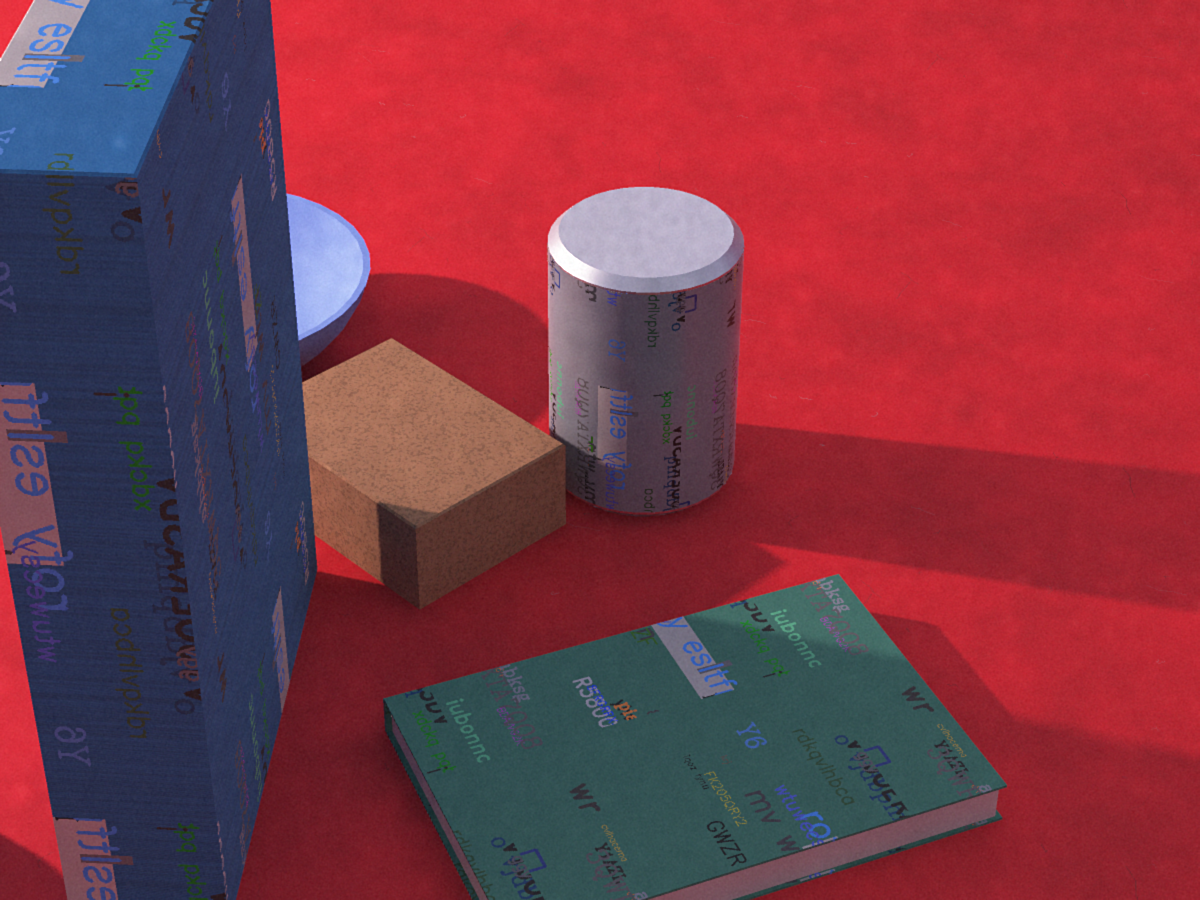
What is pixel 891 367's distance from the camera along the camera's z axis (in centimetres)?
102.3

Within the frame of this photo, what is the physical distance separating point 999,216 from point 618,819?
45.2 centimetres

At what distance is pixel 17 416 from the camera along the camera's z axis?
649 mm

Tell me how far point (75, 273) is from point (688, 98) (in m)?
0.64

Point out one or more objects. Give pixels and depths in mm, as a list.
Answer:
- book (693, 757): 805 mm

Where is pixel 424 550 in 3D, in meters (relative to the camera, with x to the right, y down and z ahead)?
(-0.064, 0.037, 0.877)

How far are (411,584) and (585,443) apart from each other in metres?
0.09

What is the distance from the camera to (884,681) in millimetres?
836

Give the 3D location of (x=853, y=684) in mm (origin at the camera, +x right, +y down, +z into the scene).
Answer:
(88, 82, 835)

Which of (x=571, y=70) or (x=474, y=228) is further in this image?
(x=571, y=70)

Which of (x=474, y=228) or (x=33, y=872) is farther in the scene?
(x=474, y=228)

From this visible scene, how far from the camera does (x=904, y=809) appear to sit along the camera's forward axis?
0.79 m

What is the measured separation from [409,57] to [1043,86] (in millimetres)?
329

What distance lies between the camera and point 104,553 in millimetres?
676

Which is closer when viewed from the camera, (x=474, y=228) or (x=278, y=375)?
(x=278, y=375)

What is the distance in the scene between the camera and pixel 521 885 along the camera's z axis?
75.7 centimetres

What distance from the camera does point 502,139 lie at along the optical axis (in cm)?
118.3

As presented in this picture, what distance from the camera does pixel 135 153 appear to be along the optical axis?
611mm
